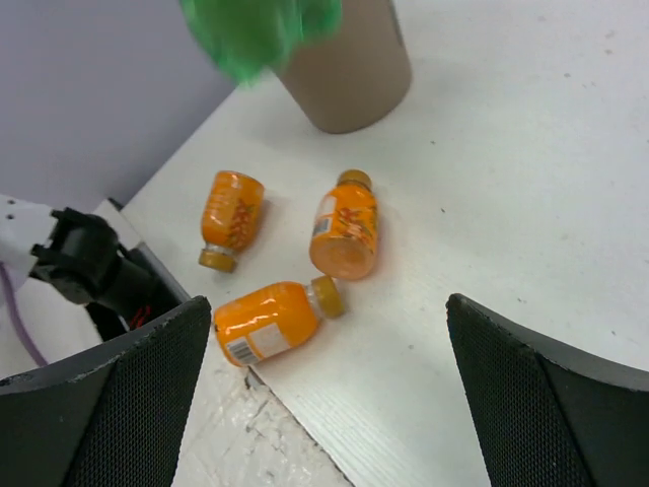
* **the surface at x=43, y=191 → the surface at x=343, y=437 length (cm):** 64
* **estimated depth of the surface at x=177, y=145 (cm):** 76
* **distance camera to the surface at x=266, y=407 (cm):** 37
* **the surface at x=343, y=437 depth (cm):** 33
